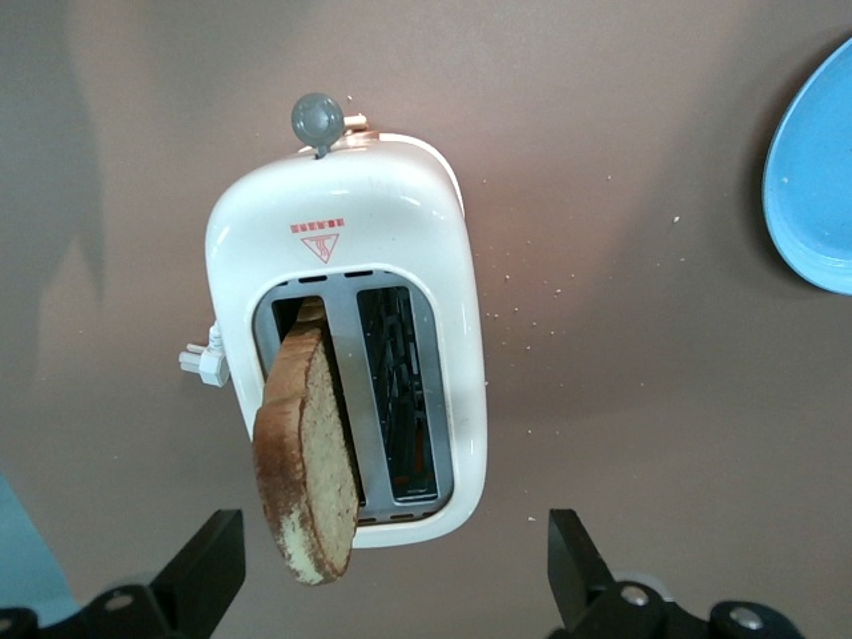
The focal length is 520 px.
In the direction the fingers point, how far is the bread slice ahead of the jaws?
3.8cm.
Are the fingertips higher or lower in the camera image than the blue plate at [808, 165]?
Lower.
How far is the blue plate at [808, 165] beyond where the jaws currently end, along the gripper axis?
22.5cm.
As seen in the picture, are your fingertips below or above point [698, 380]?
Below.
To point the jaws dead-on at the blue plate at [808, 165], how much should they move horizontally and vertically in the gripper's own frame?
Right: 28.7cm, then up: 16.0cm.
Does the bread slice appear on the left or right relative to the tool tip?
Left.
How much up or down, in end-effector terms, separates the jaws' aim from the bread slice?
Up: 0.3cm.
